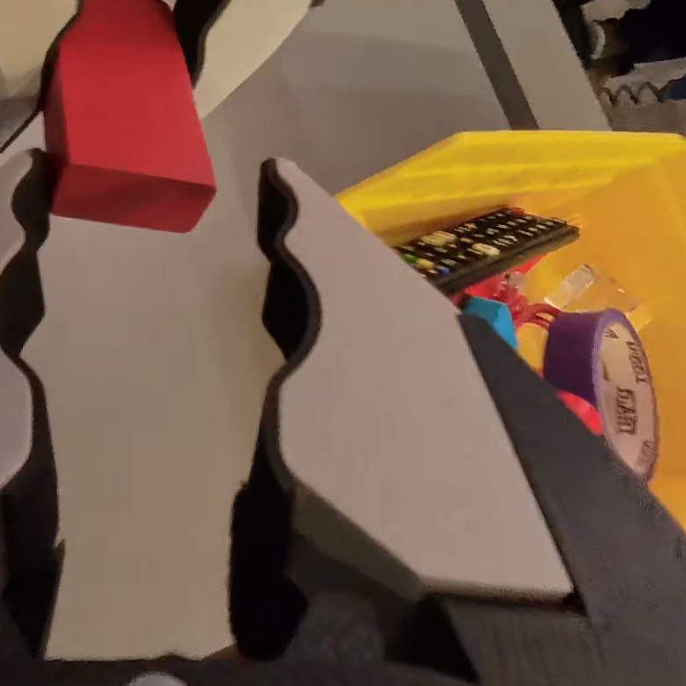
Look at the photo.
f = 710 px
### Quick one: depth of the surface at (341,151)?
393 millimeters.

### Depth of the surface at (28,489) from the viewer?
68 millimeters.

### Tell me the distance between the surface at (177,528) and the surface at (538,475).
209 millimeters.

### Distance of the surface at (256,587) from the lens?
287 millimeters.

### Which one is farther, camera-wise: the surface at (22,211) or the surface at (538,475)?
The surface at (22,211).

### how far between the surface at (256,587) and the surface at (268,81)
240 millimeters.

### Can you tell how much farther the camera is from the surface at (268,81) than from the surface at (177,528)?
93 millimeters.

